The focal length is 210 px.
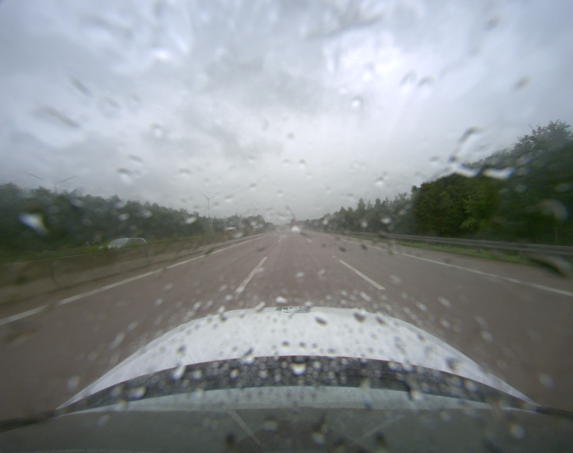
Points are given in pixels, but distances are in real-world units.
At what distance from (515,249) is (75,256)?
1592cm

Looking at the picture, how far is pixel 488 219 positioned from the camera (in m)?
24.0

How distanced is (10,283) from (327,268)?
8.05 meters

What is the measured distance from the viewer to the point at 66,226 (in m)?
50.7

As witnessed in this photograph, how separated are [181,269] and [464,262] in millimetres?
11198

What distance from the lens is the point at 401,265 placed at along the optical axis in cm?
818

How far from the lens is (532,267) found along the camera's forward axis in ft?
24.6

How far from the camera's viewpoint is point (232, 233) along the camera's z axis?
2304cm

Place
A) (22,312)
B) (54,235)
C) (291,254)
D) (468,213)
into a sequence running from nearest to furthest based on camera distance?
(22,312) → (291,254) → (468,213) → (54,235)

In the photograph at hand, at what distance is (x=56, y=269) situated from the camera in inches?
220

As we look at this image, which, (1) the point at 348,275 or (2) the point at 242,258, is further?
(2) the point at 242,258

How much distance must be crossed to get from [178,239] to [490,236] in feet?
96.2

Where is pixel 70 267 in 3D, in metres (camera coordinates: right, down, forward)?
(-6.13, 1.16, 5.98)

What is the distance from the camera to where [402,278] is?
616cm

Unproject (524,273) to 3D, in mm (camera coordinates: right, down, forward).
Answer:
(7228, 1458, 6628)

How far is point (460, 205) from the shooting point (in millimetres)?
31968

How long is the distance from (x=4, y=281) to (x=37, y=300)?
67 cm

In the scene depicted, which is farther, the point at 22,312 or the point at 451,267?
the point at 451,267

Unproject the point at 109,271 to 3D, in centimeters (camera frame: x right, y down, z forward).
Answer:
(-597, 152, 707)

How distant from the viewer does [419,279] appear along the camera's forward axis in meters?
6.10

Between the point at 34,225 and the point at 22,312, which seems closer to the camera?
the point at 22,312

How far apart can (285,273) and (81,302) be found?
16.7ft

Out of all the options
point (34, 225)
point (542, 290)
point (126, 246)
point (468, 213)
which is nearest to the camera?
point (542, 290)
